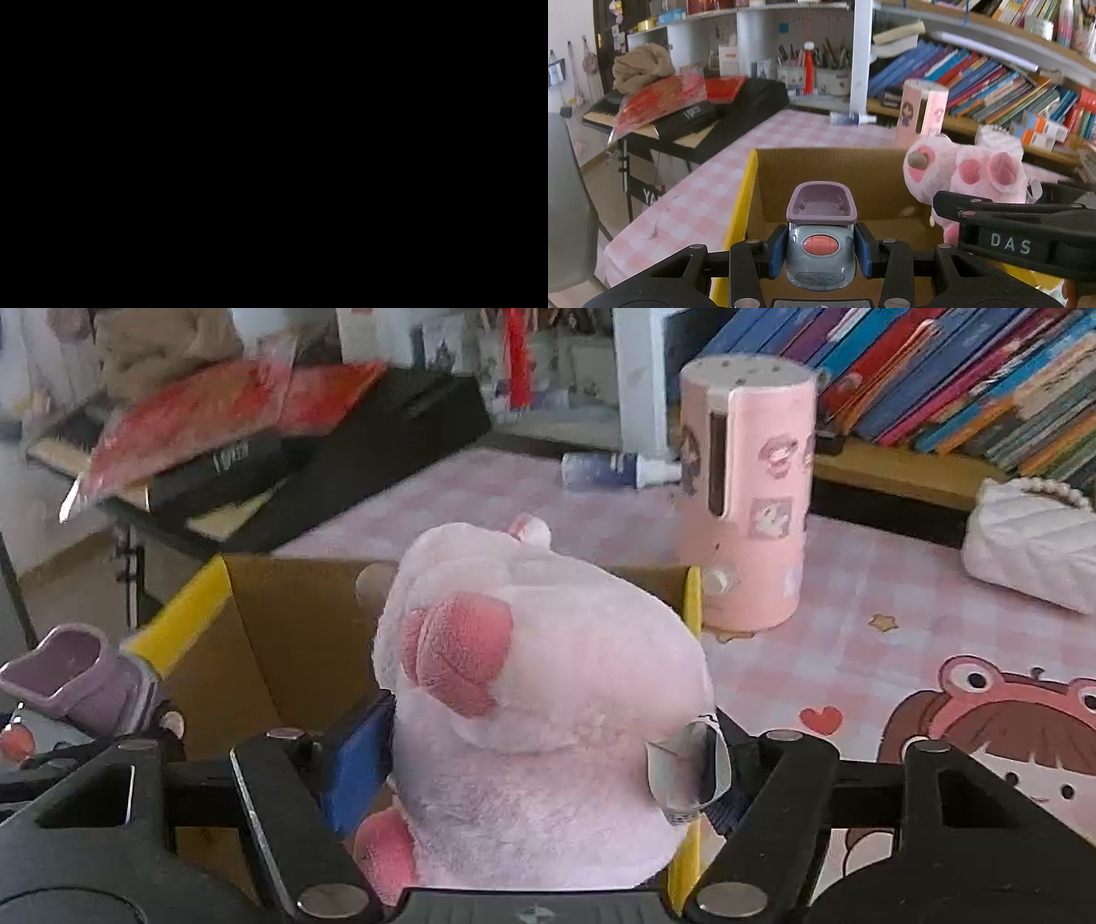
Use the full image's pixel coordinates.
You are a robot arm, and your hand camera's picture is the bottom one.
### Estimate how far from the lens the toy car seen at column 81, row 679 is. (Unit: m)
Roughly 0.146 m.

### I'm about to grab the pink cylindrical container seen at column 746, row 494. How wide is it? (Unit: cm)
About 7.9 cm.

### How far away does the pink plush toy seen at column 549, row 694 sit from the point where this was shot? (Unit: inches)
Roughly 4.0 in from the viewpoint.

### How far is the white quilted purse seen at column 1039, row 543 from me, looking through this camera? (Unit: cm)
Estimated at 37.4 cm.

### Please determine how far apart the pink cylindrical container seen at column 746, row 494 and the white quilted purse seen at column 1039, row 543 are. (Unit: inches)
9.1 in or so.

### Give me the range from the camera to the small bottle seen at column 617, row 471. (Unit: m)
Approximately 0.599 m.

